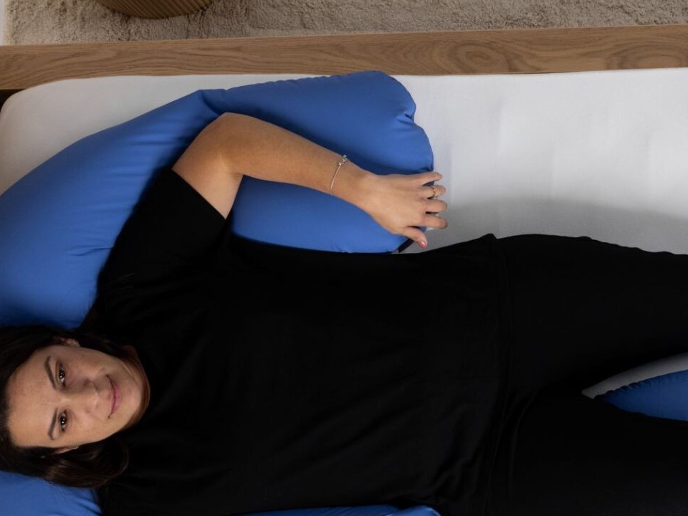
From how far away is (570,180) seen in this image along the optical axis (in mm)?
1646

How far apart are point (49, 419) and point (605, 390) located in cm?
87

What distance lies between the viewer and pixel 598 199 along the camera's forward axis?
164 centimetres

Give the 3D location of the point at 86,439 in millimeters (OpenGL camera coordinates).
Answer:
(-342, -249, -1391)

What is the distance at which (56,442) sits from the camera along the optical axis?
4.52 ft

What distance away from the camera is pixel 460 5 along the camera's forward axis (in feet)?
7.13

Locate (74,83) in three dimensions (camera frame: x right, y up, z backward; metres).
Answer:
(-0.45, 0.29, -1.82)

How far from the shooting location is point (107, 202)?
5.17 feet

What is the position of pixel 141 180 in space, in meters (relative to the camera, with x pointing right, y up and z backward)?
(-0.30, 0.11, -1.60)

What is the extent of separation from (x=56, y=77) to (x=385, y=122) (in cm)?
66

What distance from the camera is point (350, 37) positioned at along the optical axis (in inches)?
71.4

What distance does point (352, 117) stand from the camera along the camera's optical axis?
5.29ft

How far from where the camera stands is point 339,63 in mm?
1816

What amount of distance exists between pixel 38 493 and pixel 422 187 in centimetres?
74

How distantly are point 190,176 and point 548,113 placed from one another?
23.1 inches

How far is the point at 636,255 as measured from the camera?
1526 mm

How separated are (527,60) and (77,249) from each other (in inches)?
32.0
